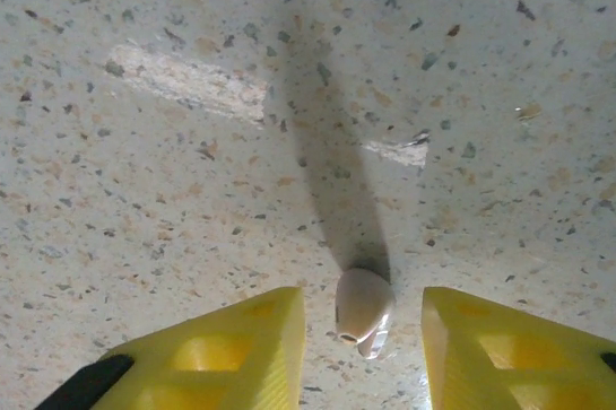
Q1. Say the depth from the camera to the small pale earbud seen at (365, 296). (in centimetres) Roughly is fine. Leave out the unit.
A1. 10

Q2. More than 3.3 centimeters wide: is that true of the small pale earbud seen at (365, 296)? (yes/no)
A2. No.

